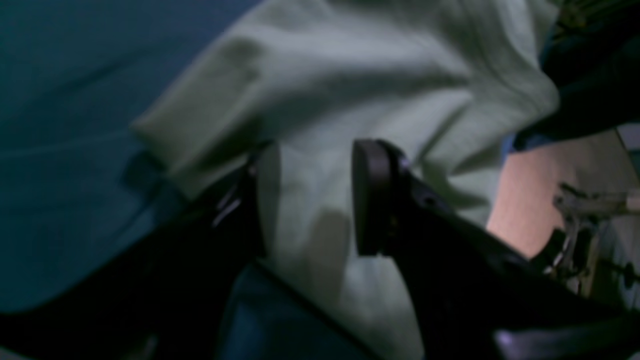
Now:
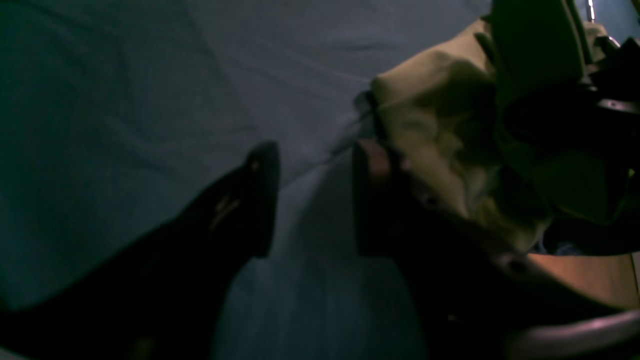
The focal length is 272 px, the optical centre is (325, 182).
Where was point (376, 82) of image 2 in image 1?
[141, 134]
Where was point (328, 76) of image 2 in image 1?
[48, 159]
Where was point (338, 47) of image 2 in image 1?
[53, 95]
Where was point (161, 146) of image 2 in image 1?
out of view
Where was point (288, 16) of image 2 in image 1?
out of view
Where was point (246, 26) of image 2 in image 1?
out of view
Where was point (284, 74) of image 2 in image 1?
out of view
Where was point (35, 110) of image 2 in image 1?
out of view
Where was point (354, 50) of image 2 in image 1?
[90, 86]
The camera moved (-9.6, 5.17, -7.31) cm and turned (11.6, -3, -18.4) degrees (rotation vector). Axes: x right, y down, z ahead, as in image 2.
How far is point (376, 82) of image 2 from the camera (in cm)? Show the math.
In image 1: (141, 134)
Lens distortion: small
Without the rotation = (141, 134) rotated by (-11.6, 3, 18.4) degrees = (181, 140)
Parallax in x = 181 - 376 = -195 px
Pixels from centre = 181 - 325 = -144 px
Depth = (focal length * move right - pixels from centre * move ahead) / parallax = (272 * (-9.6) - (-144) * (-7.31)) / (-195) = (-2611.2 - 1052.64) / (-195) = -3663.84 / (-195) = 18.8 cm
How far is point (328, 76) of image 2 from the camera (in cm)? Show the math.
In image 1: (48, 159)
Lens distortion: small
Without the rotation = (48, 159) rotated by (-11.6, 3, 18.4) degrees = (93, 135)
Parallax in x = 93 - 328 = -235 px
Pixels from centre = 93 - 325 = -232 px
Depth = (focal length * move right - pixels from centre * move ahead) / parallax = (272 * (-9.6) - (-232) * (-7.31)) / (-235) = (-2611.2 - 1695.92) / (-235) = -4307.12 / (-235) = 18.3 cm
